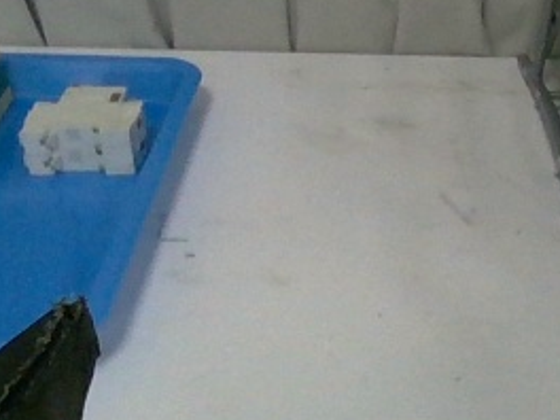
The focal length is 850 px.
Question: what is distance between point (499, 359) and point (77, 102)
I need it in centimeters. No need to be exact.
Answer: Roughly 35 centimeters.

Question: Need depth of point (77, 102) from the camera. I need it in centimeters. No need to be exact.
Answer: Approximately 62 centimeters.

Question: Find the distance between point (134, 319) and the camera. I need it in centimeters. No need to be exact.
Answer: Somewhere near 49 centimeters.

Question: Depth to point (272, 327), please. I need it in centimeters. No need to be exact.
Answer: Depth: 48 centimeters.

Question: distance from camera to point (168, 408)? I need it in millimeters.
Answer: Around 434 millimeters.

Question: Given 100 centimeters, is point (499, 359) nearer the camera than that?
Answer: yes

